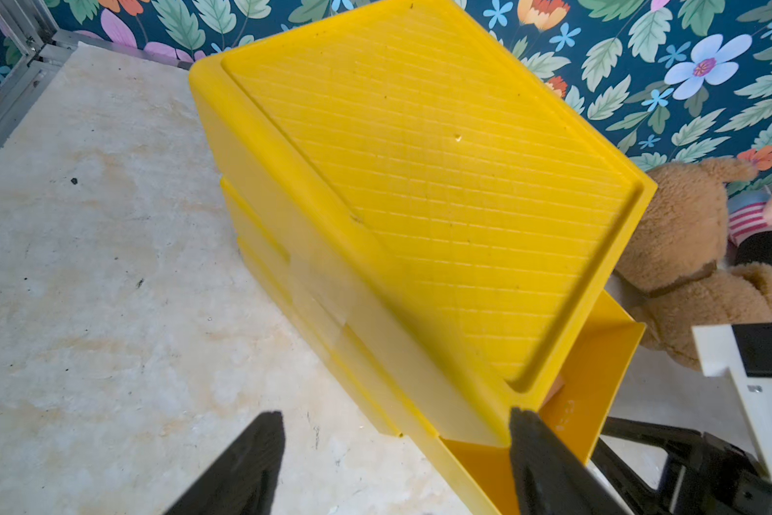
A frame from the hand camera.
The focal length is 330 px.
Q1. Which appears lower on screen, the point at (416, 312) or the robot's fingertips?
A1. the robot's fingertips

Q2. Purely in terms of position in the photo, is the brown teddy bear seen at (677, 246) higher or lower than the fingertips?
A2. higher

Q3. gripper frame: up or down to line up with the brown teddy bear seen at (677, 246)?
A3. down

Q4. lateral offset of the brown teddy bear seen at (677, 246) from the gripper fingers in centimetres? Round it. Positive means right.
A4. 32

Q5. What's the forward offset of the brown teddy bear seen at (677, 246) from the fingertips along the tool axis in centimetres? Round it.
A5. 28

